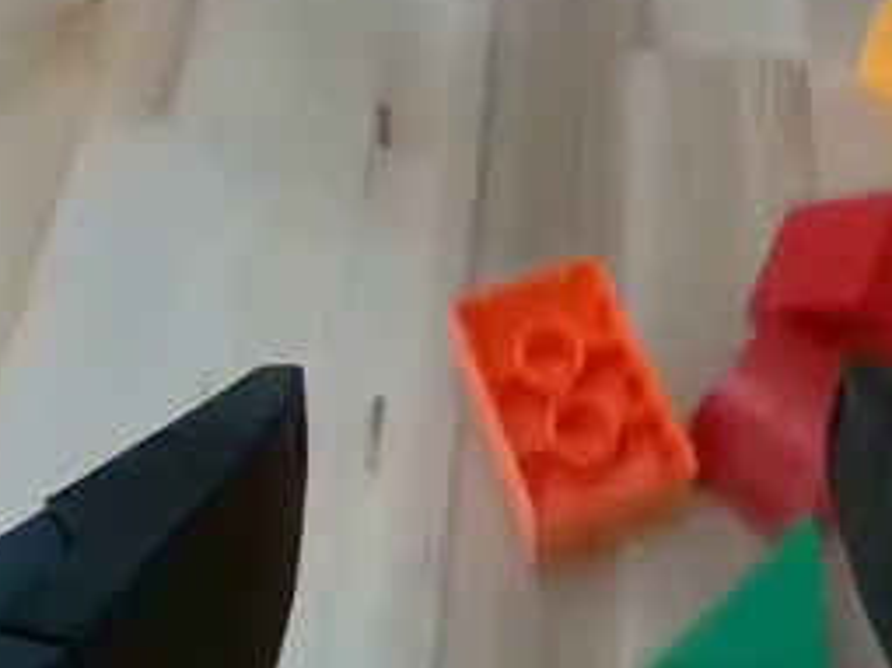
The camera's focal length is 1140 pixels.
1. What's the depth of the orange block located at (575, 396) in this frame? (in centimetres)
approximately 20.8 cm
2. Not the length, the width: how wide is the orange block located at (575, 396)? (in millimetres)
approximately 33 mm
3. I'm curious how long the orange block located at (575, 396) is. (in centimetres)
approximately 5.1 cm
